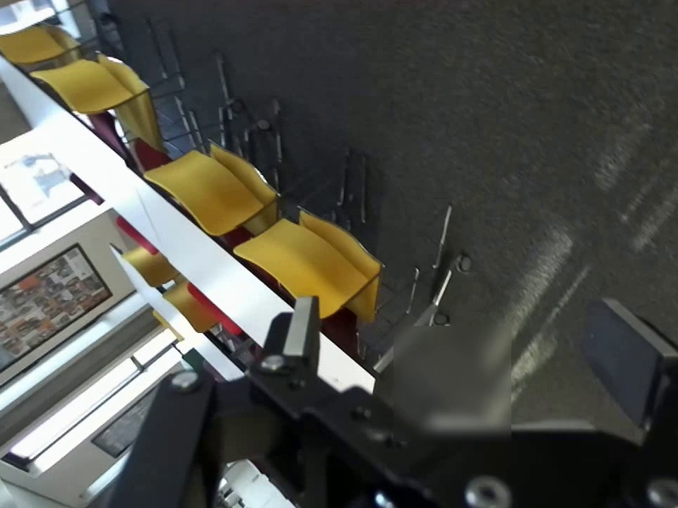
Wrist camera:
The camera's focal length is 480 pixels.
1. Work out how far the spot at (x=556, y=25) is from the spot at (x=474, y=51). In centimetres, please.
26.7 centimetres
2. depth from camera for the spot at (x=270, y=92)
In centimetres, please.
240.8 centimetres
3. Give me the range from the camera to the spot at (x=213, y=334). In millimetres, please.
3669 millimetres
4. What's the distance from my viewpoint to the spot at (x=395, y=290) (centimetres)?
273.2 centimetres
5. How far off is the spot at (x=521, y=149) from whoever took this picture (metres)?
1.571 metres
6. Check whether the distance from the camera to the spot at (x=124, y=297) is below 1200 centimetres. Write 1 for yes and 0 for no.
1
